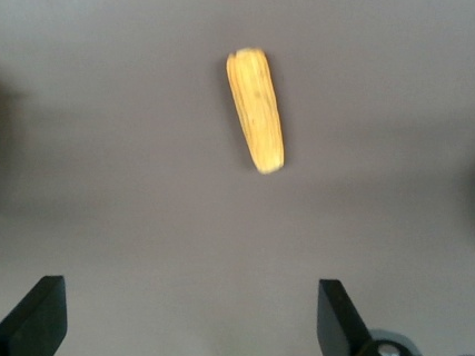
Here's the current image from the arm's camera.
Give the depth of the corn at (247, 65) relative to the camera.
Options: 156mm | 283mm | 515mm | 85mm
515mm
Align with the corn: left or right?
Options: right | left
right
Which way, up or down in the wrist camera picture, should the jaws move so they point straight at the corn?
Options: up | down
up
